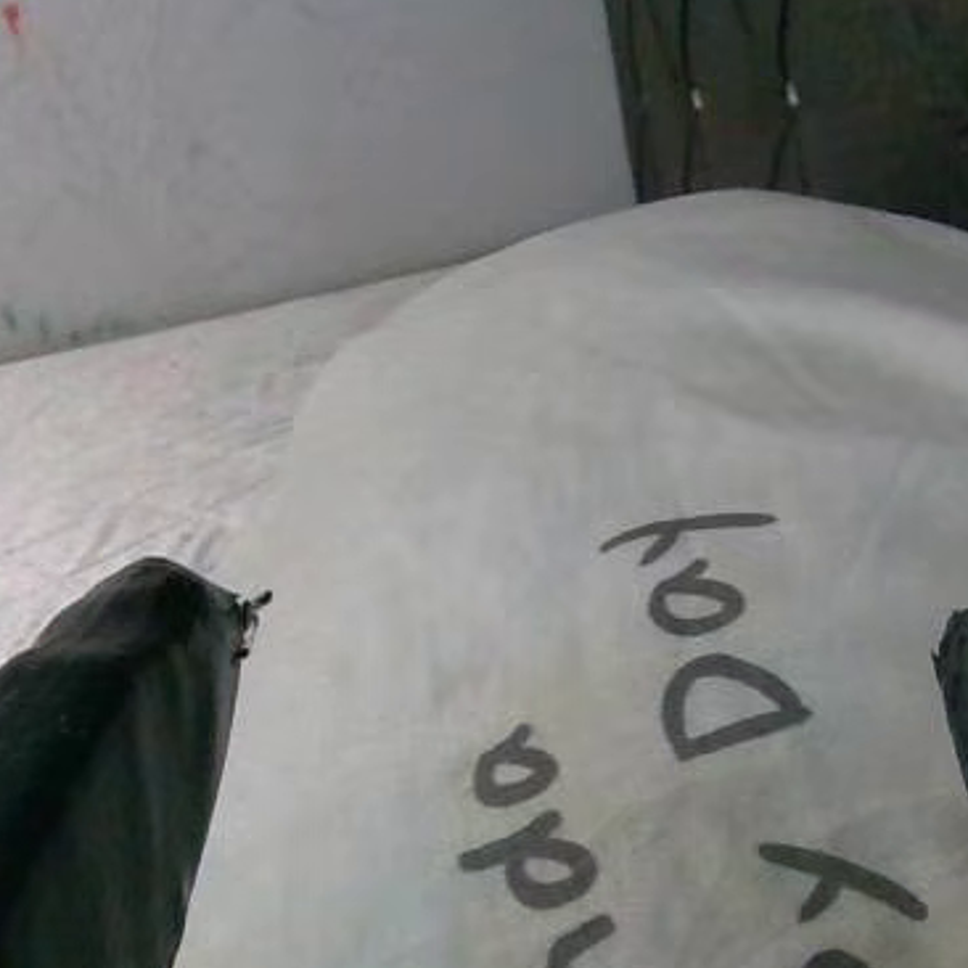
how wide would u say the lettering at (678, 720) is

The width across the lettering at (678, 720) works out to 2.1 cm.

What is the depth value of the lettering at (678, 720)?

The camera's distance to the lettering at (678, 720) comes out to 18.2 cm.

